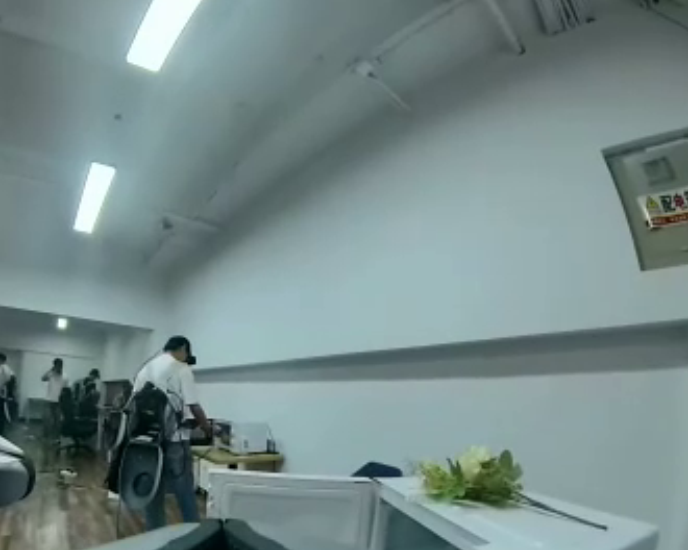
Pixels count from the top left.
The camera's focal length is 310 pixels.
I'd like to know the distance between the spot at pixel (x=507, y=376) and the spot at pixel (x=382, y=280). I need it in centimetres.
86.3 centimetres

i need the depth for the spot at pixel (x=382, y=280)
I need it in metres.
2.012 metres

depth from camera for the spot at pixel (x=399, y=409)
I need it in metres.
1.820 metres

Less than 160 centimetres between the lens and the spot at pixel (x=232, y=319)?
no

